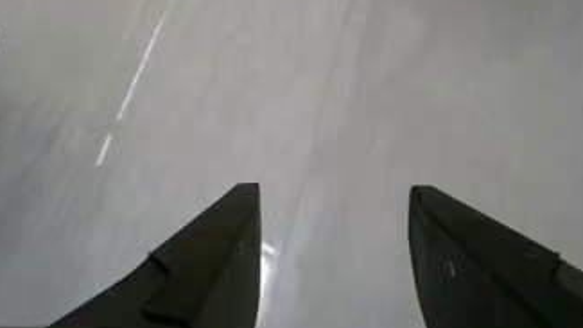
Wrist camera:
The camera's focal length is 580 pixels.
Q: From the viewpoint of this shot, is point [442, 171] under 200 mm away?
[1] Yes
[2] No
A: 2
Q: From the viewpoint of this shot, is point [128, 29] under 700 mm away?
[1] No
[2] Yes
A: 2
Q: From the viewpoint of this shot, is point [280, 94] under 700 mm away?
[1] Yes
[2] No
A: 1
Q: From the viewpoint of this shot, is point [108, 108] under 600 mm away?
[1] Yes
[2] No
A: 1
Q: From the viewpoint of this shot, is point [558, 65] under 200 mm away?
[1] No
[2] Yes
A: 1
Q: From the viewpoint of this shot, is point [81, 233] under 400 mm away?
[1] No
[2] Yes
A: 2
